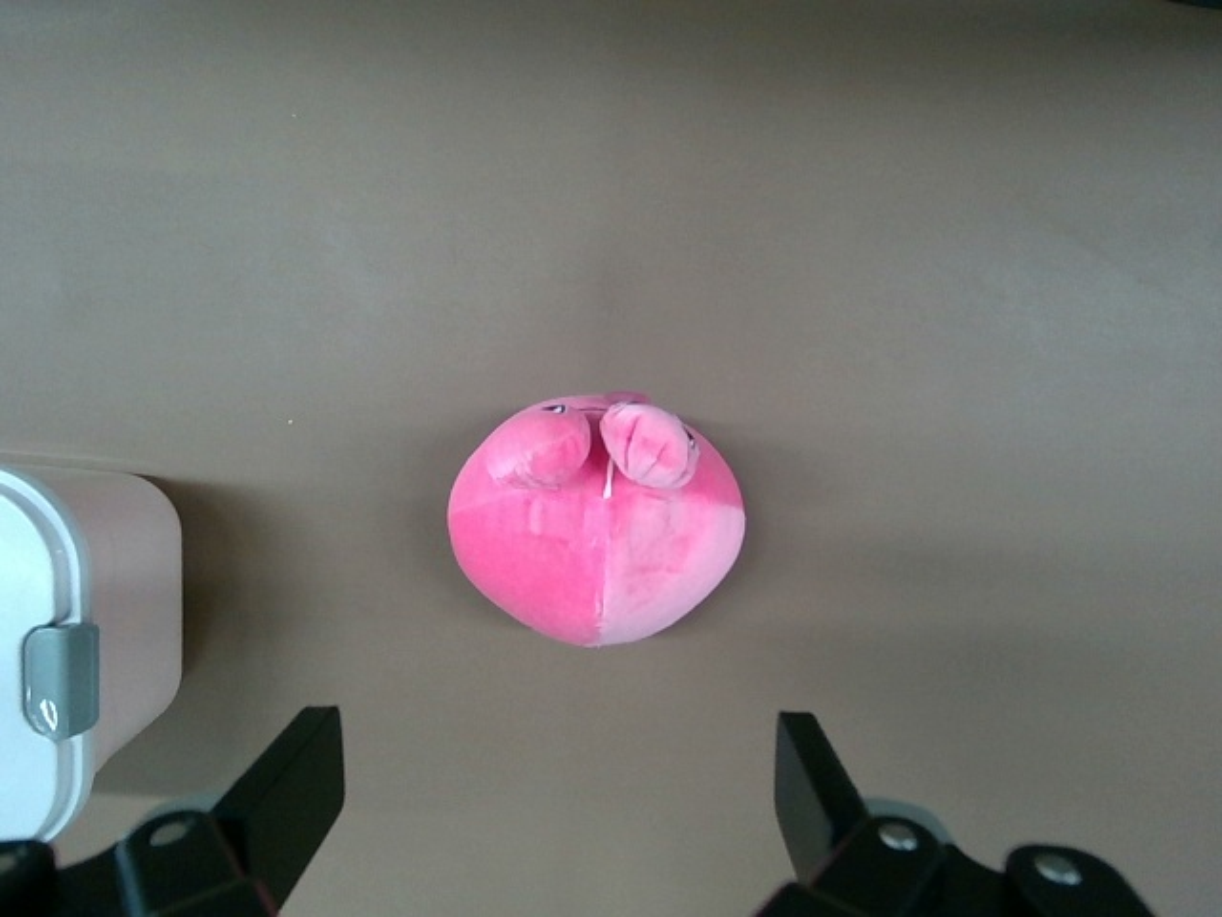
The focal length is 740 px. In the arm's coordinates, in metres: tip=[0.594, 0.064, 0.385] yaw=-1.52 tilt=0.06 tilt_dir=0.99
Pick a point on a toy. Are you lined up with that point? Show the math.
Toy: at (596, 511)
Going straight down, the gripper lands at: (614, 533)
Gap right in the picture ≈ -0.009 m
Gap up in the picture ≈ 0.013 m
Picture right, in the arm's axes = (cos(yaw), sin(yaw)) = (cos(-1.52), sin(-1.52)) = (0.051, -0.999)
Picture up, in the arm's axes = (-sin(yaw), cos(yaw)) = (0.999, 0.051)
Move = gap right × picture right + gap up × picture up = -0.009 × (0.051, -0.999) + 0.013 × (0.999, 0.051) = (0.013, 0.010) m
Target = tip + move = (0.594, 0.064) + (0.013, 0.010) = (0.607, 0.074) m
Length of the move = √(0.013² + 0.010²) = 0.016 m
Lined up (within 0.02 m)? 0.016 < 0.02, so yes
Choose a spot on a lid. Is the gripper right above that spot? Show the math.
Lid: at (48, 639)
Going straight down, the gripper lands at: (614, 533)
Gap right in the picture ≈ -0.318 m
Gap up in the picture ≈ -0.057 m
Picture right, in the arm's axes = (cos(yaw), sin(yaw)) = (cos(-1.52), sin(-1.52)) = (0.051, -0.999)
Picture up, in the arm's axes = (-sin(yaw), cos(yaw)) = (0.999, 0.051)
Move = gap right × picture right + gap up × picture up = -0.318 × (0.051, -0.999) + (-0.057) × (0.999, 0.051) = (-0.073, 0.315) m
Target = tip + move = (0.594, 0.064) + (-0.073, 0.315) = (0.521, 0.379) m
Length of the move = √((-0.073)² + 0.315²) = 0.323 m
Lined up (within 0.02 m)? 0.323 ≥ 0.02, so no
